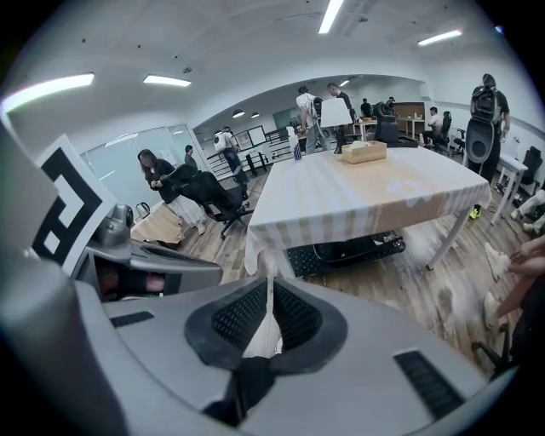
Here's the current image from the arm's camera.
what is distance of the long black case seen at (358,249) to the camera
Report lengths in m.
0.749 m
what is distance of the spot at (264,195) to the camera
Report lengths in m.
0.536 m
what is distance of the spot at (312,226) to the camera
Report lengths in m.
0.359 m
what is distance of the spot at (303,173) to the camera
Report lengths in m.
0.610 m
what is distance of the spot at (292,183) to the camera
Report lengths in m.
0.548 m
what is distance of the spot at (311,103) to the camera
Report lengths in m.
1.647 m
